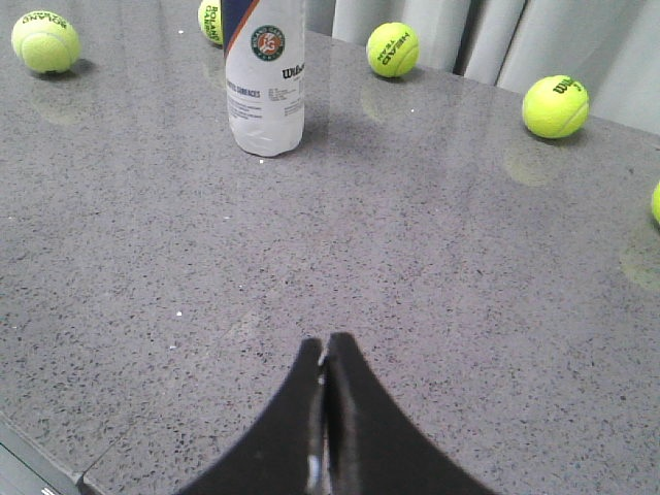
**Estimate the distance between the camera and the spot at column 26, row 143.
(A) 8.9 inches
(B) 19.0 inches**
(B) 19.0 inches

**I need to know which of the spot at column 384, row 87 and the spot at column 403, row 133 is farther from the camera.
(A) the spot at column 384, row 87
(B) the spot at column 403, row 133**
(A) the spot at column 384, row 87

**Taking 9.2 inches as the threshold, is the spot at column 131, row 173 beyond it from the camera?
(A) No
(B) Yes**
(B) Yes

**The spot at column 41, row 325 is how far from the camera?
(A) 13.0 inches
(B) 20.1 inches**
(A) 13.0 inches

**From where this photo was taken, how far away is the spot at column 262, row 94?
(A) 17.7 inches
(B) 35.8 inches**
(A) 17.7 inches

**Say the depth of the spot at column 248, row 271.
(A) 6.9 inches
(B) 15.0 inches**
(B) 15.0 inches

